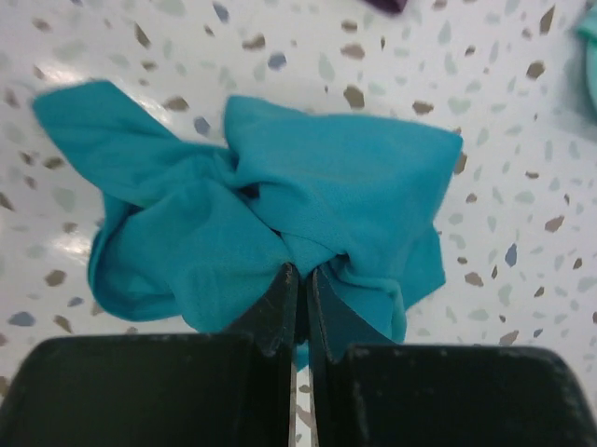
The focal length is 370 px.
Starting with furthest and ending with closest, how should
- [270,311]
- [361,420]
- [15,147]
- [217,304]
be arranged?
1. [15,147]
2. [217,304]
3. [270,311]
4. [361,420]

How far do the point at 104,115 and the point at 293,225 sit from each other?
0.20 meters

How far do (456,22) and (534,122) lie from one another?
0.12 metres

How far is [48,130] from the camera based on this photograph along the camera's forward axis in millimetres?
265

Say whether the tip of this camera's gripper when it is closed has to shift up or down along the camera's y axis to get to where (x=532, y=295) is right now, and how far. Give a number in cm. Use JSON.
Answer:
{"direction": "down", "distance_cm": 4.7}

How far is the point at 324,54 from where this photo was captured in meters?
0.30

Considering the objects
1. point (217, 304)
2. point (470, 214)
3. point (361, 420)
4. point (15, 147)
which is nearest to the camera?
point (361, 420)

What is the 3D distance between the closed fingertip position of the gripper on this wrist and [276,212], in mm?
29

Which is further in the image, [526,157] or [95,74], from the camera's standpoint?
[526,157]

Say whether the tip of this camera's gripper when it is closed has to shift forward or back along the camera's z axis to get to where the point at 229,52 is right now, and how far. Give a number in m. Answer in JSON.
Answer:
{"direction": "forward", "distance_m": 0.144}

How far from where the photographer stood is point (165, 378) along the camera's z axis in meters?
0.03

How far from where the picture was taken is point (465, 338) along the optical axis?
1.140 feet

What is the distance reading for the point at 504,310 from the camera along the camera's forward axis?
1.151 feet

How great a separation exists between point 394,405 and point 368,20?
1.114 ft

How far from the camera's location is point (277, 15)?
0.30 meters

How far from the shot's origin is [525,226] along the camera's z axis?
1.137ft

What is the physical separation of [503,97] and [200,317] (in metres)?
0.33

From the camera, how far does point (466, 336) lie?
1.140 feet

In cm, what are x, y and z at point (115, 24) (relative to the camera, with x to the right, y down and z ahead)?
(-14.7, -15.8, 27.9)

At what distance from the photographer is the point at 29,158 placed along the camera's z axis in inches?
10.96

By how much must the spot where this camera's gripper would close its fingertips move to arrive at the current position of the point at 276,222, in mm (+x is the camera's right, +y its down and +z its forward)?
(-11, -21, 8)

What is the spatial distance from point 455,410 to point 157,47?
1.072 ft

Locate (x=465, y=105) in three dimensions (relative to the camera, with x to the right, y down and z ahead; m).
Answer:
(0.143, -0.111, 0.327)

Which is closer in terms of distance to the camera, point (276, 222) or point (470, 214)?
point (276, 222)

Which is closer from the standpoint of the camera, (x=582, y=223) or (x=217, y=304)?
(x=217, y=304)

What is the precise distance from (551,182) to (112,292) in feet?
1.31

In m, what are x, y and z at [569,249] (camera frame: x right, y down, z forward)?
(0.258, 0.020, 0.356)
